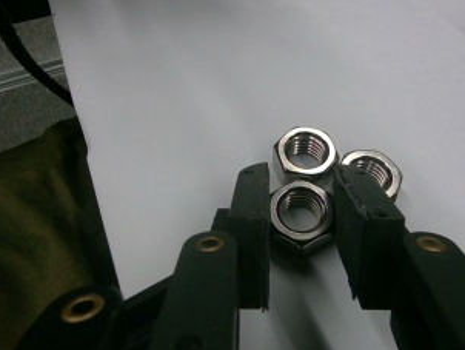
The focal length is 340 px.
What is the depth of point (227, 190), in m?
0.122
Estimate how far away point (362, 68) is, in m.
0.157
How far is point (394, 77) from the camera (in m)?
0.154
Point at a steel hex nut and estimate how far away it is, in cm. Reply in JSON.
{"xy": [304, 141], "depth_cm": 10.9}
